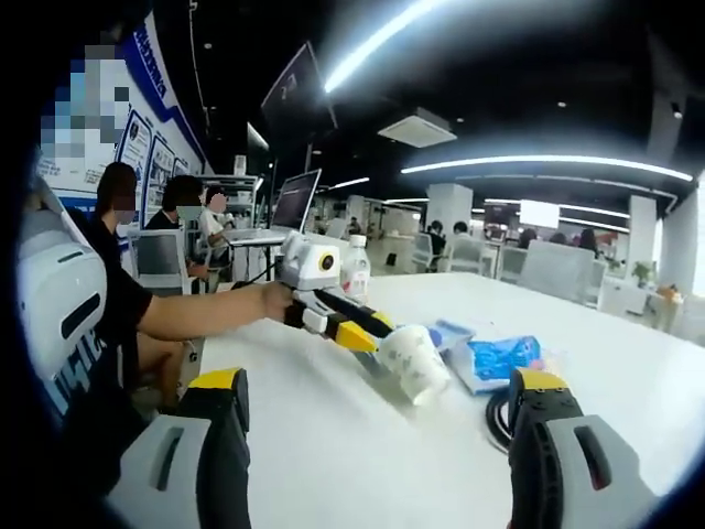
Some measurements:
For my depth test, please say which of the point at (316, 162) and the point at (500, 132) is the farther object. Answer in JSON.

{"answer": "point at (316, 162)"}

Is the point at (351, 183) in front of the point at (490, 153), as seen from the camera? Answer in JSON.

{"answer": false}

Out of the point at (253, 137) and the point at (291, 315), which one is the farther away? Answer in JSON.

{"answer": "point at (253, 137)"}

